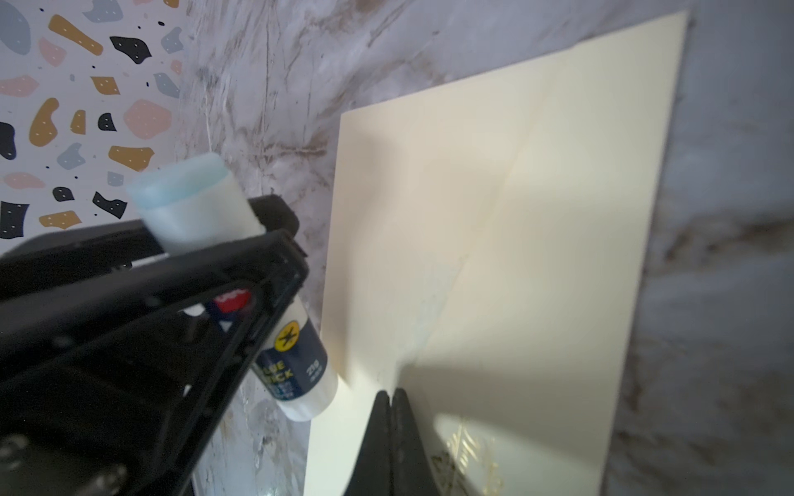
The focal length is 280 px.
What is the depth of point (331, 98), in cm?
13.5
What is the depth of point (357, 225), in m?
0.119
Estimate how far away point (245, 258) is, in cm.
6.9
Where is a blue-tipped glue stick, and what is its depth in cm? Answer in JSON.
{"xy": [188, 199], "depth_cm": 6.7}
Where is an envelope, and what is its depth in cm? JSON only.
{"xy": [494, 183], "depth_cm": 7.8}
